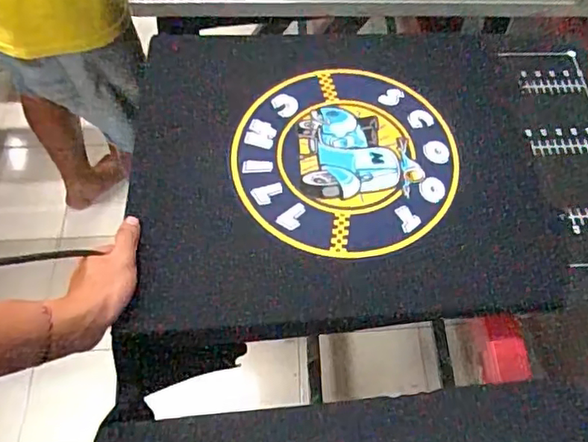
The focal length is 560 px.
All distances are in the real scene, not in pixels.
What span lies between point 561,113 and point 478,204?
0.19 metres

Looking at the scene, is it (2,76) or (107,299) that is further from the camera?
(2,76)

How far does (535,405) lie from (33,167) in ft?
5.57

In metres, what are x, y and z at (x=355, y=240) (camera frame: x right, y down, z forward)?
(0.067, 0.020, 0.602)

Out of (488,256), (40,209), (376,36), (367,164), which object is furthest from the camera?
(40,209)

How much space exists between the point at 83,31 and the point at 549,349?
826mm

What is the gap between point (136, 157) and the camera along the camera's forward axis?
3.933 ft

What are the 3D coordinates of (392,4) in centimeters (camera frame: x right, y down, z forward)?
(14.1, -30.8, 77.3)

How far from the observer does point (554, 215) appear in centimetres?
60.9

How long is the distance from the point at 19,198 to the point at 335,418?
1.47 meters

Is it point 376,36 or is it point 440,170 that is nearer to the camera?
point 440,170

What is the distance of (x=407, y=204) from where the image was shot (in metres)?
0.62

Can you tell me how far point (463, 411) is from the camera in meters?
0.51

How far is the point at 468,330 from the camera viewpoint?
580mm

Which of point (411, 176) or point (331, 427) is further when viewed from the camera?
point (411, 176)

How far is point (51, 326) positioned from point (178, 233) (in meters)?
0.15

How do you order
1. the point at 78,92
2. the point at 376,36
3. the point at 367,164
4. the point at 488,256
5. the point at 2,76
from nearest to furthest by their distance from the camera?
1. the point at 488,256
2. the point at 367,164
3. the point at 376,36
4. the point at 78,92
5. the point at 2,76

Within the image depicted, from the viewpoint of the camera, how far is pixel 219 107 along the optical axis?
42.51 inches

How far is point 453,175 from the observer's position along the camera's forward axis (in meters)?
0.64

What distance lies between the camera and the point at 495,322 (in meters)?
0.58

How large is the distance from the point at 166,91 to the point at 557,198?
717 mm

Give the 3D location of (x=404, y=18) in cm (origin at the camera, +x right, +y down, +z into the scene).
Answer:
(15.9, -29.3, 78.4)

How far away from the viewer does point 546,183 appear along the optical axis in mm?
631
